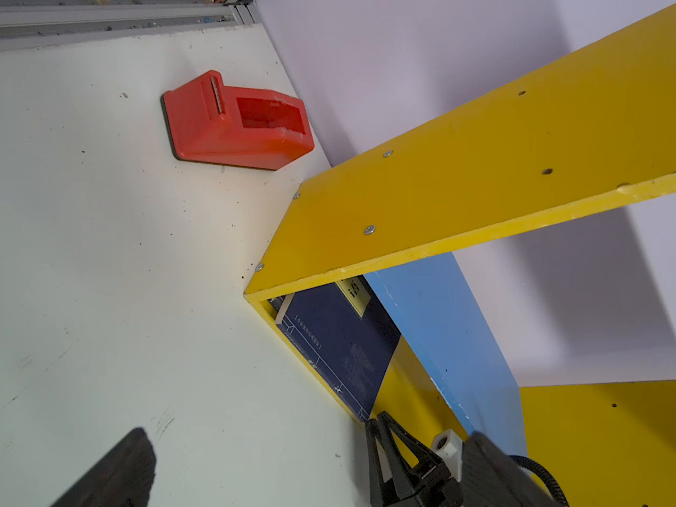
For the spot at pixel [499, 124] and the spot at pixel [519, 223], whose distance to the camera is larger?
the spot at pixel [499, 124]
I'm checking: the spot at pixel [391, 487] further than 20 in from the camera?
no
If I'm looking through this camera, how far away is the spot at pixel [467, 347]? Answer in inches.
18.6 in
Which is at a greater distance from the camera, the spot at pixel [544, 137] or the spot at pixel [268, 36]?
the spot at pixel [268, 36]
